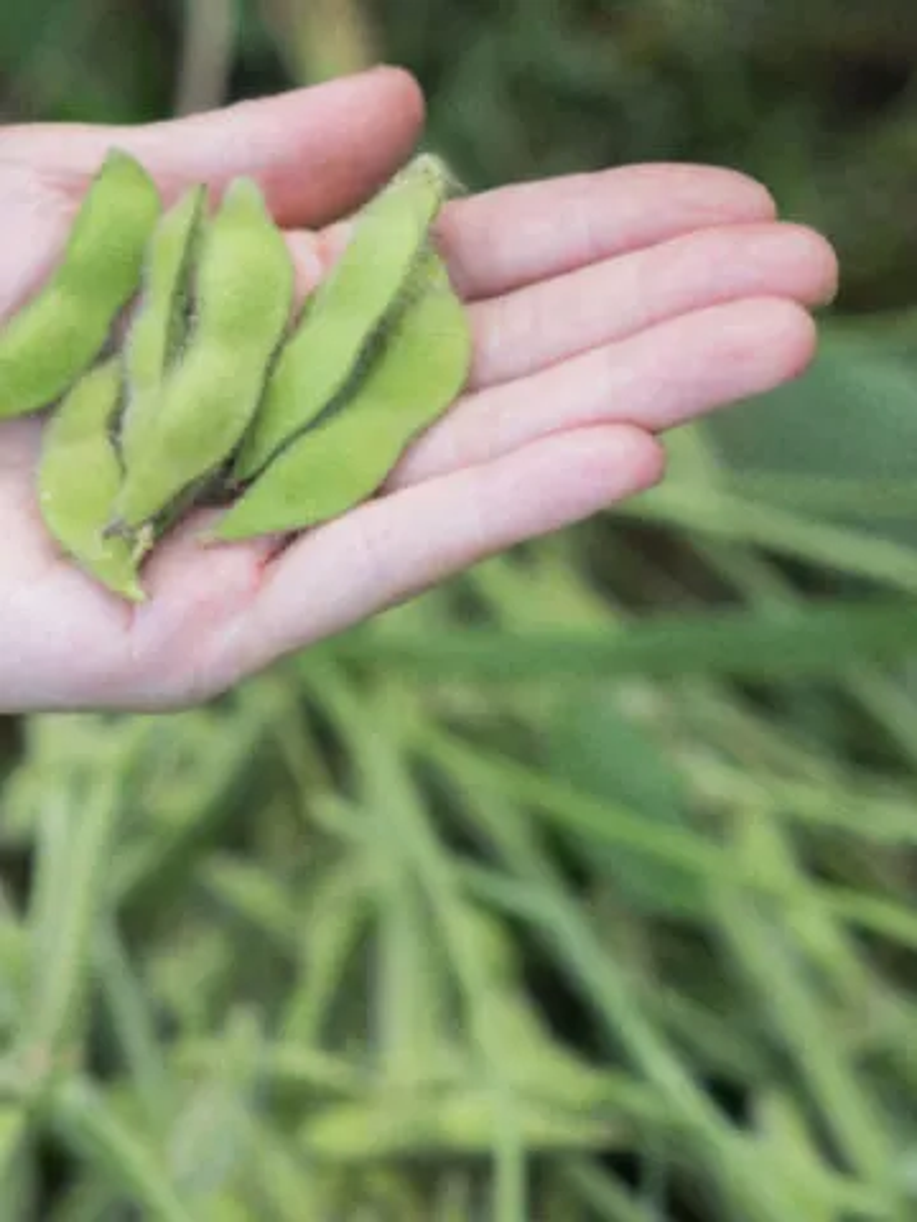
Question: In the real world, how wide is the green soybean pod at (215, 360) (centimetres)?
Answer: 1.2

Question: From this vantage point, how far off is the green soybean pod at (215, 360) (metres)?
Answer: 0.378

